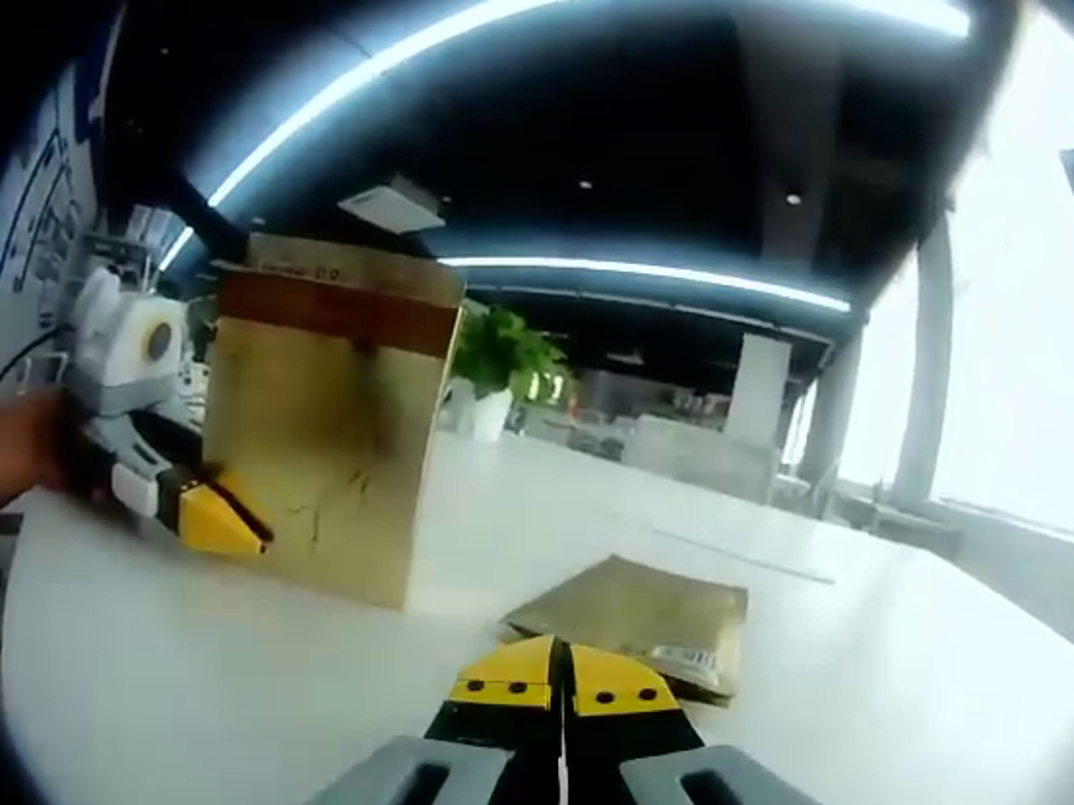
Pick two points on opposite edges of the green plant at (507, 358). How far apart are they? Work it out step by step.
True size ≈ 17.6 cm
Opposite edges: (505, 308), (509, 386)
Size in the image = √((509 - 505)² + (386 - 308)²) = 78 px
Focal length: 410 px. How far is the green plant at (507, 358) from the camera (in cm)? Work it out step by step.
Distance = focal length × true size / size in the image = 410 × 17.6 / 78 = 92.5 cm
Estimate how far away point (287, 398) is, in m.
0.153
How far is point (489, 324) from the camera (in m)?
0.859
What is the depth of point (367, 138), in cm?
245.1
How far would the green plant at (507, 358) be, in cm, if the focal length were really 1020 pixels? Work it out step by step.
Distance = focal length × true size / size in the image = 1020 × 17.6 / 78 = 230.2 cm
